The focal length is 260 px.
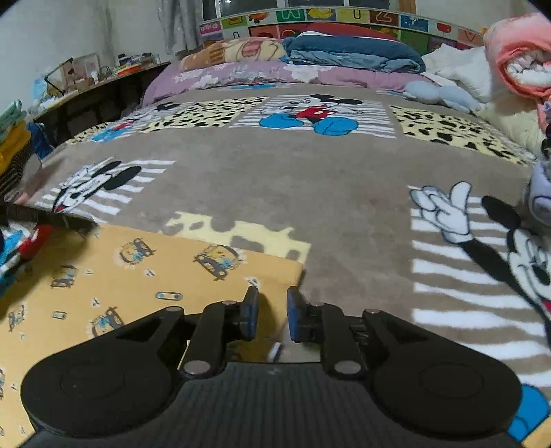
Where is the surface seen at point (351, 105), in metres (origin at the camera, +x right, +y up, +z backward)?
(0.182, 0.296, -0.524)

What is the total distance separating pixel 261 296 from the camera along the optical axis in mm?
160

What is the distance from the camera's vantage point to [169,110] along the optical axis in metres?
0.718

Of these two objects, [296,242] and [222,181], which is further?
[222,181]

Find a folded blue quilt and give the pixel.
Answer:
(354, 51)

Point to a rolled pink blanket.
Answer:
(520, 58)

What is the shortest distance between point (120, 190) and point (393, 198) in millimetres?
326

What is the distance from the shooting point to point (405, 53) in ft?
2.333

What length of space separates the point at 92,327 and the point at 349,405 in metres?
0.176

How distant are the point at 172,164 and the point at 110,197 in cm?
10.0

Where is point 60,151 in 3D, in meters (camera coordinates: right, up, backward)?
(-0.742, 0.287, -0.634)

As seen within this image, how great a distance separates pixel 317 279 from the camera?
0.167m

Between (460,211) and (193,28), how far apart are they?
1725mm

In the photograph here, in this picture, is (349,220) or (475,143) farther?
(475,143)

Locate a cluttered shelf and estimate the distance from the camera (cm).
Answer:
[103, 73], 129.7 cm

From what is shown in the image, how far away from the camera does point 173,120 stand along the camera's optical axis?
566 millimetres

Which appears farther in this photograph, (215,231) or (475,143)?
(475,143)

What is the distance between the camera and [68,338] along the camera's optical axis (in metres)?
0.131

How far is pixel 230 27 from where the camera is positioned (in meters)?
1.151

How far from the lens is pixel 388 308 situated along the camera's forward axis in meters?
0.142
